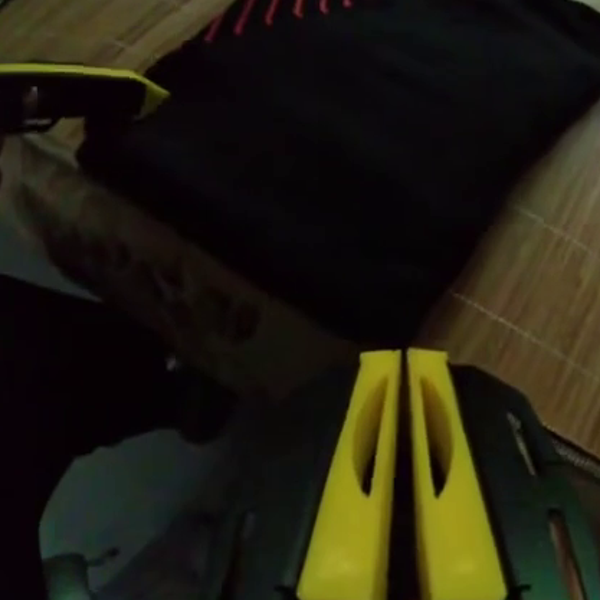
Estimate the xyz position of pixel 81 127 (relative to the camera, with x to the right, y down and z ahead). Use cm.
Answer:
(-13.6, -10.6, 22.5)

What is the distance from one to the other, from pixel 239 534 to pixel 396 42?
0.251 m

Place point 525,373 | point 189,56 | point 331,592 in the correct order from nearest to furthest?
1. point 331,592
2. point 525,373
3. point 189,56

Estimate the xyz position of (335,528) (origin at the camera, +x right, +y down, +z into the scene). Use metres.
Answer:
(0.005, 0.040, 0.064)

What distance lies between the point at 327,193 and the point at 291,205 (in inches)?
0.64

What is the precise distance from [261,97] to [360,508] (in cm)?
20.2

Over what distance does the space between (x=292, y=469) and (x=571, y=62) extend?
0.915 feet

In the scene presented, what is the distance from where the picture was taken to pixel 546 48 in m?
0.201

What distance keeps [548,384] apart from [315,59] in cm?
20.9

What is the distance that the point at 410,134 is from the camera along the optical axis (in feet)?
0.594

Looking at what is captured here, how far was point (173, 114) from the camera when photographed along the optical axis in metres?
0.211

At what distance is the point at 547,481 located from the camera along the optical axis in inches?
2.43

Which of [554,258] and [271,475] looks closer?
[271,475]

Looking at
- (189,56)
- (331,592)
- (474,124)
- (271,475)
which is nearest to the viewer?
(331,592)

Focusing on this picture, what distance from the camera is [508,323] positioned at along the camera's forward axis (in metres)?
0.161

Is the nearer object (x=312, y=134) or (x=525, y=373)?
(x=525, y=373)

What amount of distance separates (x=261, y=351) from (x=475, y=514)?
16.0cm

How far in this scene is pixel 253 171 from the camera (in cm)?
18.8

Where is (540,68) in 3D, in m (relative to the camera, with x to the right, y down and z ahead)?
(0.131, -0.147, 0.194)

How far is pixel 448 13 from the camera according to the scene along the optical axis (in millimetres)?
224

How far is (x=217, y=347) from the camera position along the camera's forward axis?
237 mm

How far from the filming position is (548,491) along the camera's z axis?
6.0cm
